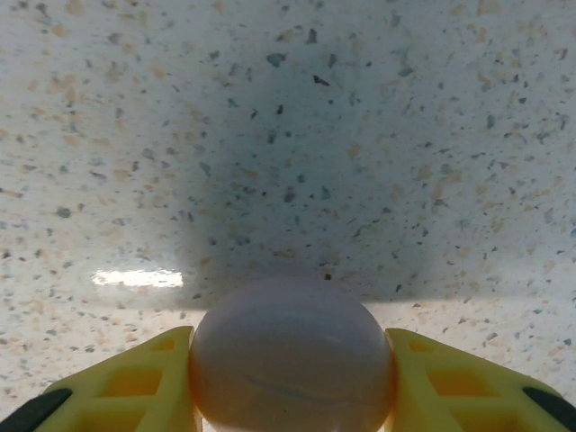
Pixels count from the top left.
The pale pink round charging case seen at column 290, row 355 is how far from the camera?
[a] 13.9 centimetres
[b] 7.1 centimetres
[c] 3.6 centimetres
b
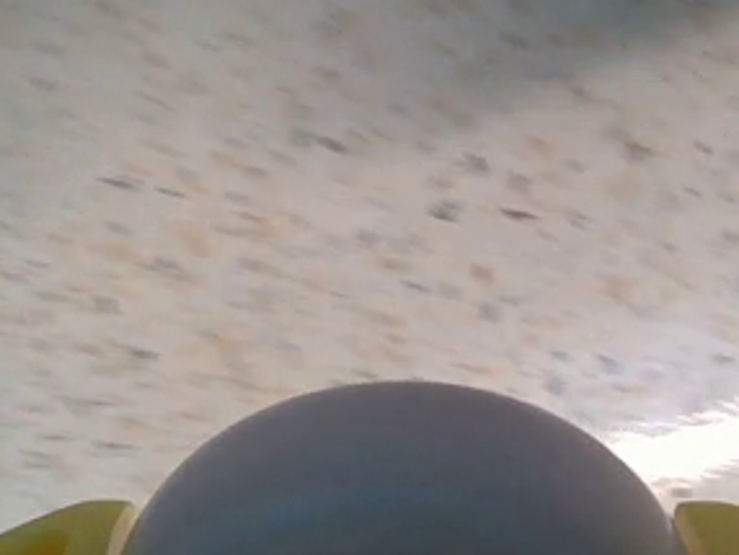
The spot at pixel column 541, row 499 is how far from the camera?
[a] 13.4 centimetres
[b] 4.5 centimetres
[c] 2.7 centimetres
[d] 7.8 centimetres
d
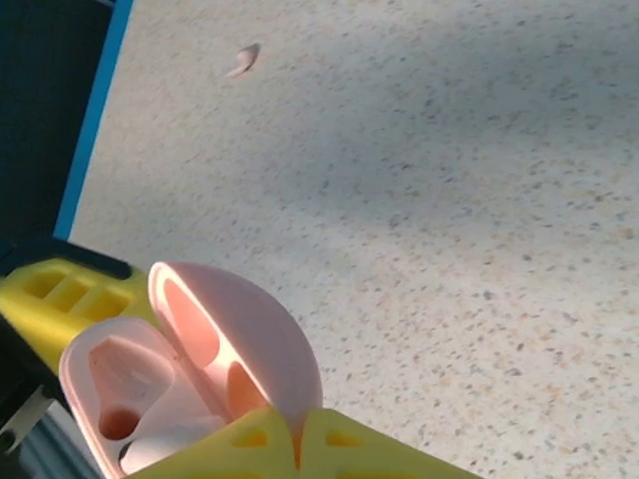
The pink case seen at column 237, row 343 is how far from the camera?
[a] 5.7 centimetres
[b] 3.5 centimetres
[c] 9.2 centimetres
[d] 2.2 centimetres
c
